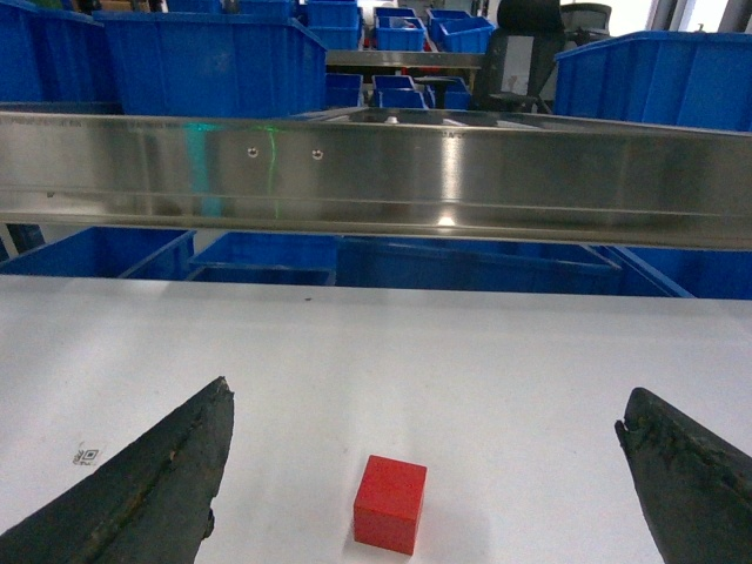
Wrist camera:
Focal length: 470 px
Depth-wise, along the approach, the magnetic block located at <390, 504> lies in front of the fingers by 8.1 cm.
